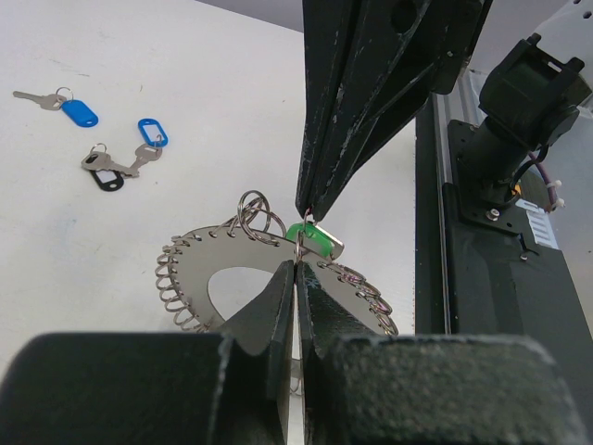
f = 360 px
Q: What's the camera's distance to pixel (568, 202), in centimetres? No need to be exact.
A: It's roughly 46 centimetres from the lens.
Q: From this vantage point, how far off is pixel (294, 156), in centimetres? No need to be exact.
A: I'd say 41 centimetres.
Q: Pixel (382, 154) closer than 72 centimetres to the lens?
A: Yes
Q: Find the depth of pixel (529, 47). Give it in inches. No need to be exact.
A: I'd say 14 inches.
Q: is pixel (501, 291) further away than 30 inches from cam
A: No
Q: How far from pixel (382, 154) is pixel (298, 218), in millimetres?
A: approx 159 millimetres
